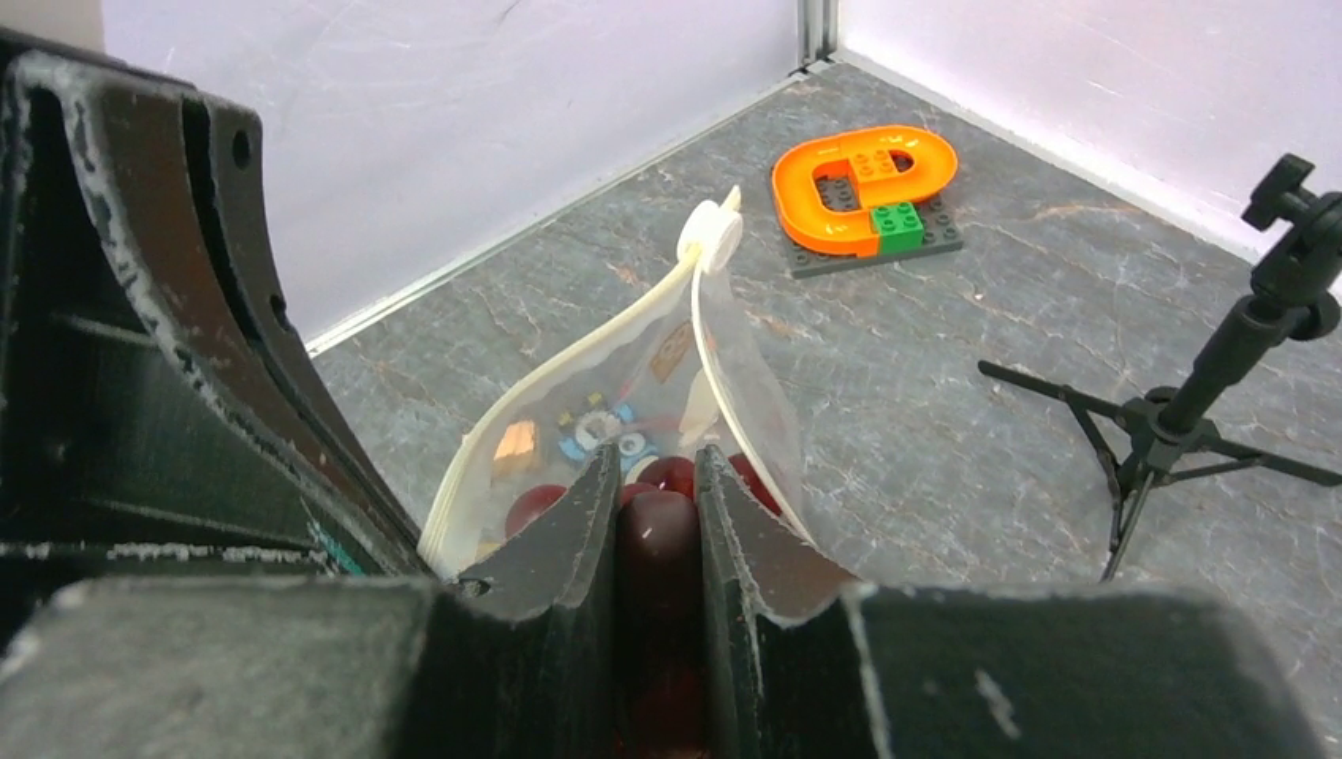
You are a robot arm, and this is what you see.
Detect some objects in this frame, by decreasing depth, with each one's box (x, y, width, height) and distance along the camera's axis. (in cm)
1. orange toy track: [772, 125, 185, 133]; 53.7 cm
2. gray building block baseplate: [785, 179, 179, 99]; 51.4 cm
3. green toy block: [870, 202, 54, 53]; 49.8 cm
4. black tripod: [978, 155, 364, 427]; 24.7 cm

